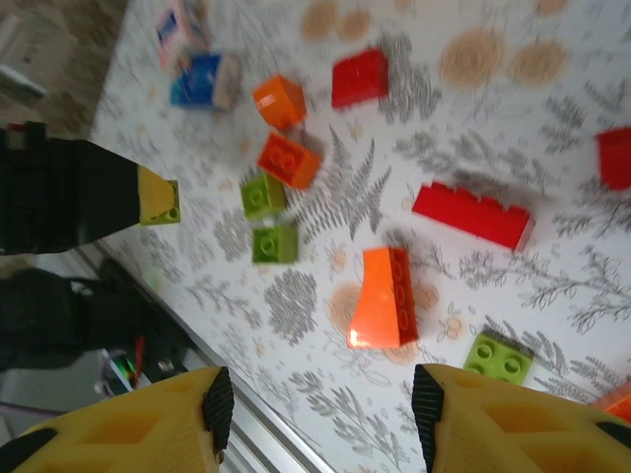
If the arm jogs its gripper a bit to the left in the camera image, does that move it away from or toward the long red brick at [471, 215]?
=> away from
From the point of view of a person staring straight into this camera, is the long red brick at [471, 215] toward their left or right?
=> left
